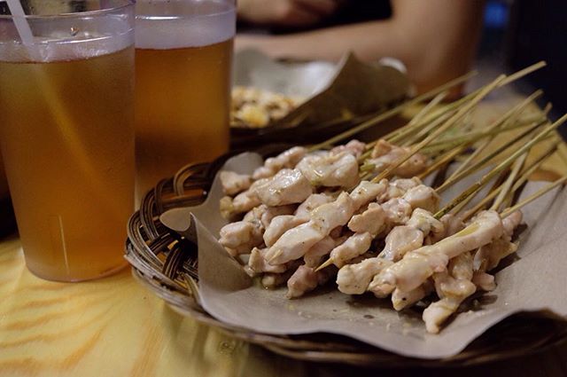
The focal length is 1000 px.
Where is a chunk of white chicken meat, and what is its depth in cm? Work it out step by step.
Pixel: (438, 255)
Edges: (372, 291), (500, 220)
Span in pixels = √((500 − 372)² + (291 − 220)²) = 146 px
Real span ≈ 7.7 cm
Distance = focal length × real span ÷ span in pixels = 1000 × 7.7 ÷ 146 = 52.7 cm
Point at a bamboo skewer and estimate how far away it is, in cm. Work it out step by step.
Pixel: (452, 123)
Edges: (315, 269), (544, 63)
Span in pixels = √((544 − 315)² + (269 − 63)²) = 308 px
Real span ≈ 19.6 cm
Distance = focal length × real span ÷ span in pixels = 1000 × 19.6 ÷ 308 = 63.6 cm
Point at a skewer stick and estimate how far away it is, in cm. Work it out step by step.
Pixel: (392, 112)
Edges: (309, 151), (476, 73)
Span in pixels = √((476 − 309)² + (151 − 73)²) = 184 px
Real span ≈ 12.9 cm
Distance = focal length × real span ÷ span in pixels = 1000 × 12.9 ÷ 184 = 70.1 cm
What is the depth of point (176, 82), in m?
0.649
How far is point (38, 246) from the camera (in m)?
0.590
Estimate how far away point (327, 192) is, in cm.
60.1
